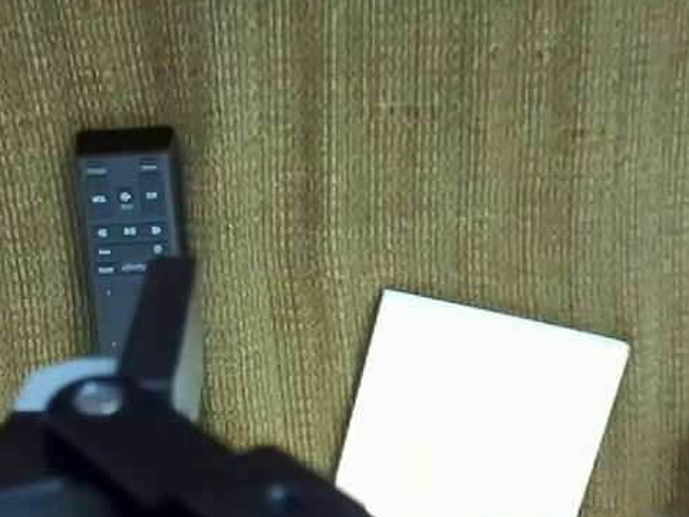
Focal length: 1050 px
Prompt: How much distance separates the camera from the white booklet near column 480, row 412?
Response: 21.1 in.

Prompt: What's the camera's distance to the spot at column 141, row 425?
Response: 4.3 in.

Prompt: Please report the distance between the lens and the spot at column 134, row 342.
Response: 5.1 in.

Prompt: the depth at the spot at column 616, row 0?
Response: 19.0 in.

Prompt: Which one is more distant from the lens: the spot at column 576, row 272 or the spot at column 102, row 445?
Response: The spot at column 576, row 272.

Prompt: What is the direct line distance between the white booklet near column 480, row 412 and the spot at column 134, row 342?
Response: 16.7 in.

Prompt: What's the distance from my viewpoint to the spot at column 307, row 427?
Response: 21.1 in.

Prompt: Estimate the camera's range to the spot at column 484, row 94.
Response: 19.2 in.

